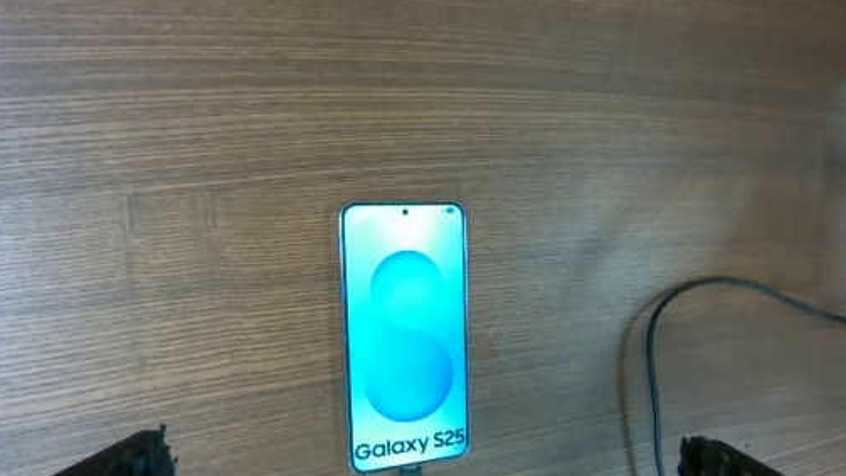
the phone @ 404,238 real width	7 centimetres
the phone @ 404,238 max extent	14 centimetres
